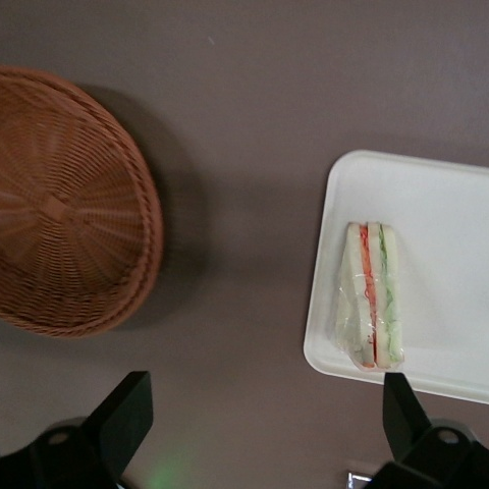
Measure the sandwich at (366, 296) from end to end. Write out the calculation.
Real size ≈ 14.9 cm
Opposite edges: (362, 224), (371, 369)
Size in pixels = sqrt((371 - 362)^2 + (369 - 224)^2) = 145 px
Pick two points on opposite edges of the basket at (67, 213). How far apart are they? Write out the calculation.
Real size ≈ 27.7 cm
Opposite edges: (67, 82), (67, 336)
Size in pixels = 336 - 82 = 254 px
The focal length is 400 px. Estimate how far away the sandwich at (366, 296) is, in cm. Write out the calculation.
Depth = focal length * real size / size in pixels = 400 * 14.9 / 145 = 41.1 cm
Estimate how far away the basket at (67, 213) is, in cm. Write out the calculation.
Depth = focal length * real size / size in pixels = 400 * 27.7 / 254 = 43.6 cm
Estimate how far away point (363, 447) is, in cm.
51.6
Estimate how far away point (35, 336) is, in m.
0.538
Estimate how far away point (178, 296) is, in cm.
48.6
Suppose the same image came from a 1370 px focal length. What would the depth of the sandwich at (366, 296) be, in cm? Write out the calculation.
Depth = focal length * real size / size in pixels = 1370 * 14.9 / 145 = 140.8 cm
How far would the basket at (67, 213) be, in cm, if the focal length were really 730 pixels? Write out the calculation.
Depth = focal length * real size / size in pixels = 730 * 27.7 / 254 = 79.6 cm
